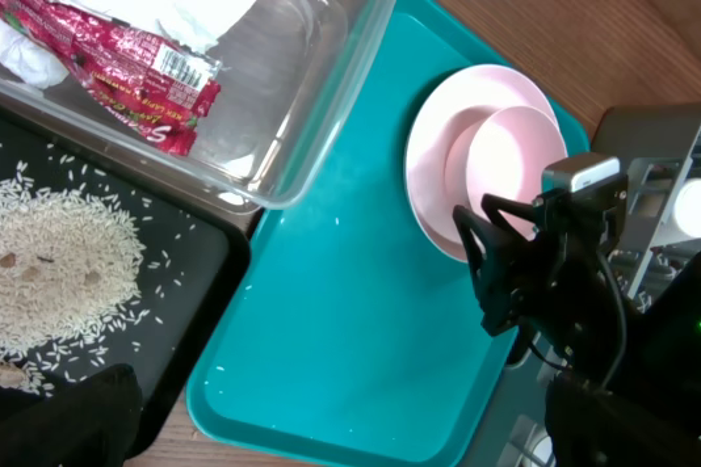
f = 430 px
How far off are the gripper fingertips from the red wrapper?
1. 0.256 m
2. 0.176 m
3. 0.082 m
4. 0.120 m
1
whats the distance to the teal tray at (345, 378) from the gripper fingers
1. 0.320 m
2. 0.619 m
3. 2.312 m
4. 1.197 m
1
